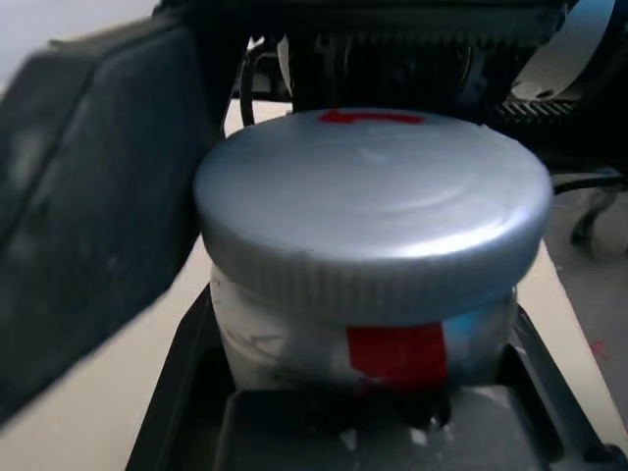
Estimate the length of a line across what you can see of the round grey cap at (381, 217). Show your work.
Real size ≈ 5.4 cm
Edges: (199, 211), (543, 223)
Size in the image = sqrt((543 - 199)^2 + (223 - 211)^2) = 344 px
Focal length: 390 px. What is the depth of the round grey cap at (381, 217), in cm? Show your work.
Distance = focal length * real size / size in the image = 390 * 5.4 / 344 = 6.1 cm
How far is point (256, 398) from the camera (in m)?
0.06
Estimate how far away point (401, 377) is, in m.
0.06
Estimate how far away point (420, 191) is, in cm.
6.2
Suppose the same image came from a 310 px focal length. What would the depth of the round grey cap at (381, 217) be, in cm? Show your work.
Distance = focal length * real size / size in the image = 310 * 5.4 / 344 = 4.9 cm
